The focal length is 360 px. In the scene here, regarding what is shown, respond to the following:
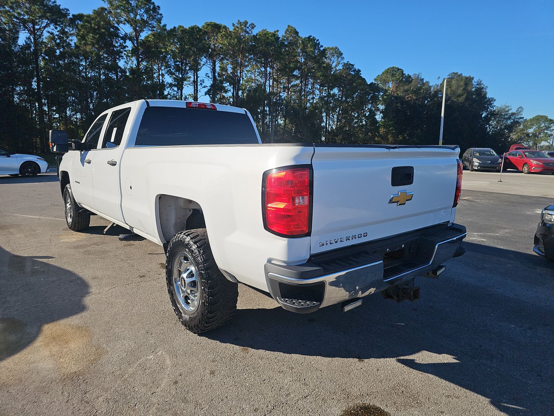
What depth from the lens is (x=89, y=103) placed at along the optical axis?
1351 inches

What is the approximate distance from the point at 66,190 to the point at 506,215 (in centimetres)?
976

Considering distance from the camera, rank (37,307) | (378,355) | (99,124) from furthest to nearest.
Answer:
(99,124) → (37,307) → (378,355)

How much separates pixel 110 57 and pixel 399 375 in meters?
42.0

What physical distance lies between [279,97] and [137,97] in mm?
18700

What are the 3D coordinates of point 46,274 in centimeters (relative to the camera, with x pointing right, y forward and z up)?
(-285, 447, -82)

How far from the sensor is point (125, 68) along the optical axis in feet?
121

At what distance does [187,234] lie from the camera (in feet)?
10.2

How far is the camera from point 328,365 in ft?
8.91

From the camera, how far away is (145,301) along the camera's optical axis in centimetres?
376

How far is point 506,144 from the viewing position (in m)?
49.3

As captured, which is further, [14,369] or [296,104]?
[296,104]

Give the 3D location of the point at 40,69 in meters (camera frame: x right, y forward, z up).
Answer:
(-21.85, 33.44, 12.82)

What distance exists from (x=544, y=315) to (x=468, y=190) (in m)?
11.6

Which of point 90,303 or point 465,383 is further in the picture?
point 90,303

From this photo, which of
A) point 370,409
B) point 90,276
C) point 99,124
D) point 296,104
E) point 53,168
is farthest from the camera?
point 296,104

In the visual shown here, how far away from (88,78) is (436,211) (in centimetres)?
3802

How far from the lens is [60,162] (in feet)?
23.7

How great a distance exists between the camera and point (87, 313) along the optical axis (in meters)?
3.48

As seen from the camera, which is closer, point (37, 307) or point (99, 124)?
point (37, 307)

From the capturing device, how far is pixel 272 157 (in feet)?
7.51

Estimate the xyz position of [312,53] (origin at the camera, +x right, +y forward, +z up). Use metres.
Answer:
(4.50, 45.81, 19.58)

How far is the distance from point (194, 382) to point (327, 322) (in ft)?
4.49
